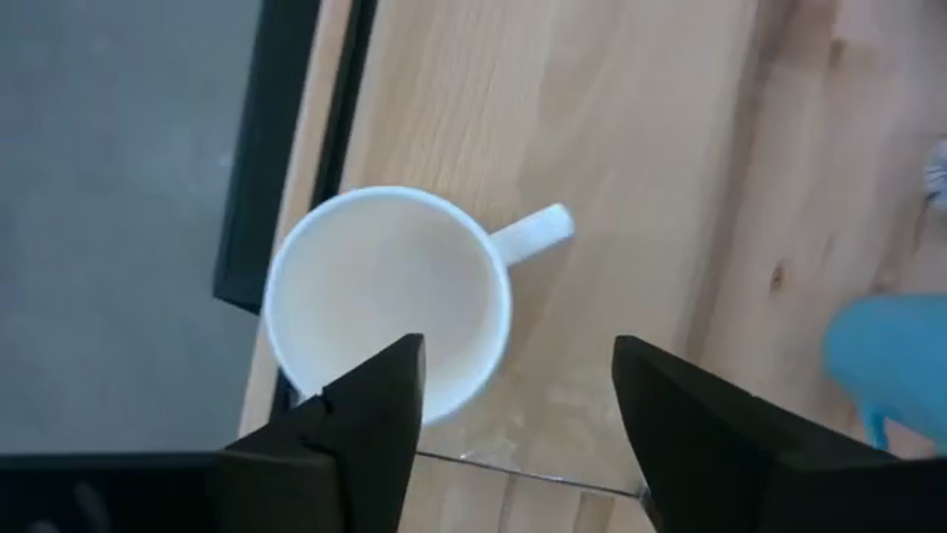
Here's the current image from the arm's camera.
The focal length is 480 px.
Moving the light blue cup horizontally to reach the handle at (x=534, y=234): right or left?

left

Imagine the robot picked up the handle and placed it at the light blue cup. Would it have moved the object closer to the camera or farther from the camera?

farther

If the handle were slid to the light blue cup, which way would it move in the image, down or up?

down

